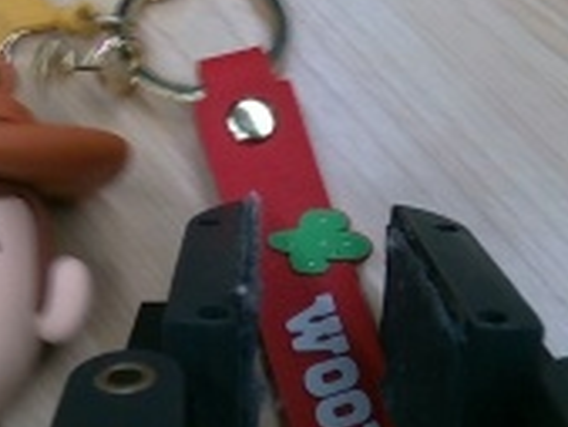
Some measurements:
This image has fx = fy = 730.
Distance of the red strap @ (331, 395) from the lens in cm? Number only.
9.4
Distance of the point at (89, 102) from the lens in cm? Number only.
12.4
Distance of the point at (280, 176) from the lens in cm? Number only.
11.4
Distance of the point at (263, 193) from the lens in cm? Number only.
11.1
